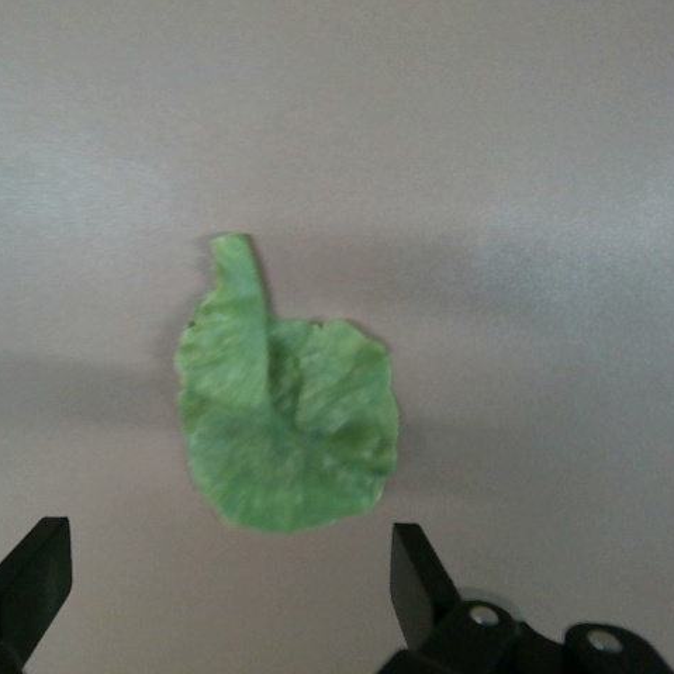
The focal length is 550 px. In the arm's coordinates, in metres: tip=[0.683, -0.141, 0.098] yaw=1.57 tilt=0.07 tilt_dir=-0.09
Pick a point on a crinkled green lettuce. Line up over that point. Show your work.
Crinkled green lettuce: pixel (284, 400)
Going straight down, the gripper lands at: (246, 439)
Error right in the picture ≈ 0.019 m
Error up in the picture ≈ 0.018 m
Picture right, in the arm's axes = (cos(yaw), sin(yaw)) = (cos(1.57), sin(1.57)) = (0.001, 1.000)
Picture up, in the arm's axes = (-sin(yaw), cos(yaw)) = (-1.000, 0.001)
Move = error right × picture right + error up × picture up = 0.019 × (0.001, 1.000) + 0.018 × (-1.000, 0.001) = (-0.018, 0.019) m
Target = tip + move = (0.683, -0.141) + (-0.018, 0.019) = (0.665, -0.122) m
Distance to move = √((-0.018)² + 0.019²) = 0.026 m
Lined up before the move (within 0.02 m)? 0.026 ≥ 0.02, so no
